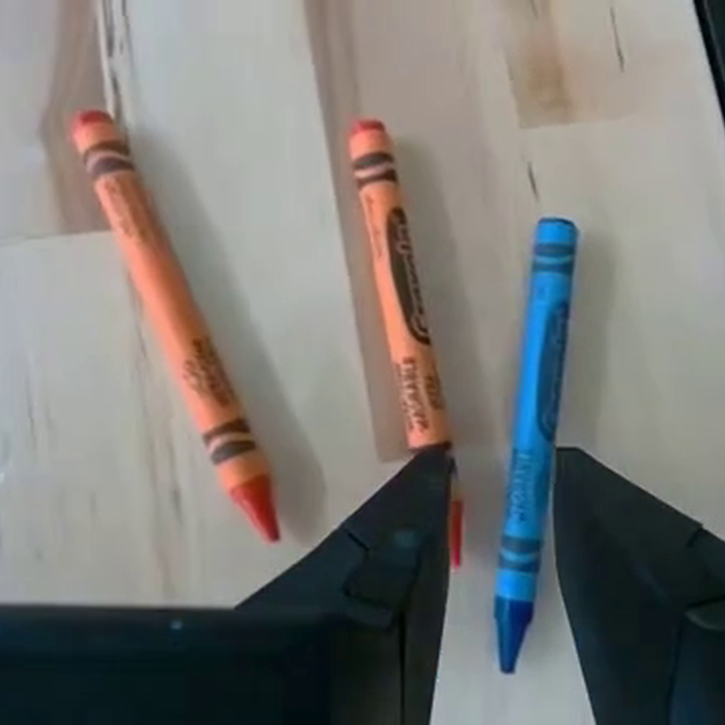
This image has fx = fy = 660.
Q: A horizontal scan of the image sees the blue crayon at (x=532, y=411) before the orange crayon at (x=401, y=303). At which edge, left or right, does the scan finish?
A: left
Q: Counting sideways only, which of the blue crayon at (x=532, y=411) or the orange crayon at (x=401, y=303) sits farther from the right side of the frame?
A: the orange crayon
